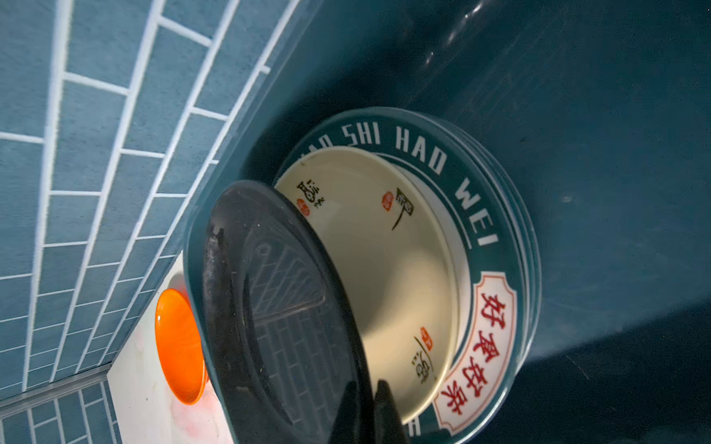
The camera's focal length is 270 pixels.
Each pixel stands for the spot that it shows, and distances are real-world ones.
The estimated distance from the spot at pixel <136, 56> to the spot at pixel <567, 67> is 11.0 in.
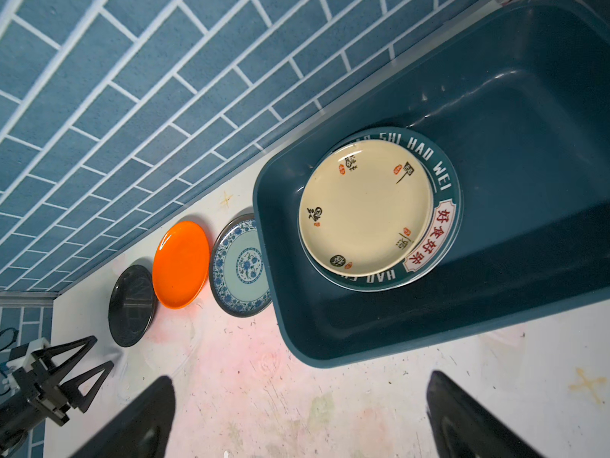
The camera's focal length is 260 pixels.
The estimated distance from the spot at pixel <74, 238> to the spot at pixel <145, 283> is 8.0 in.
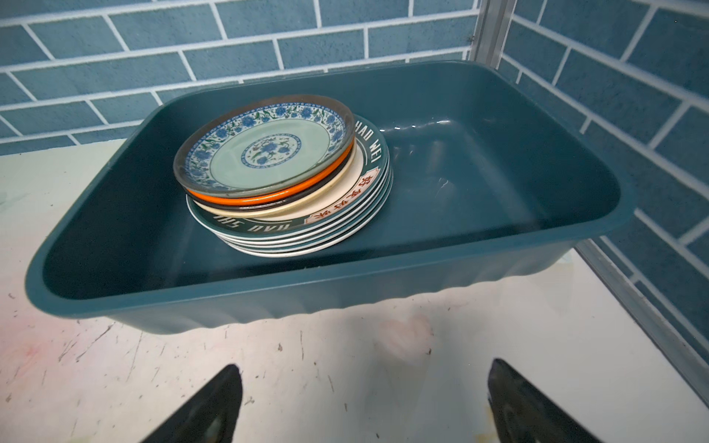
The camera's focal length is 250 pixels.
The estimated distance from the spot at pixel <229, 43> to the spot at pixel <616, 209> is 17.2 in.
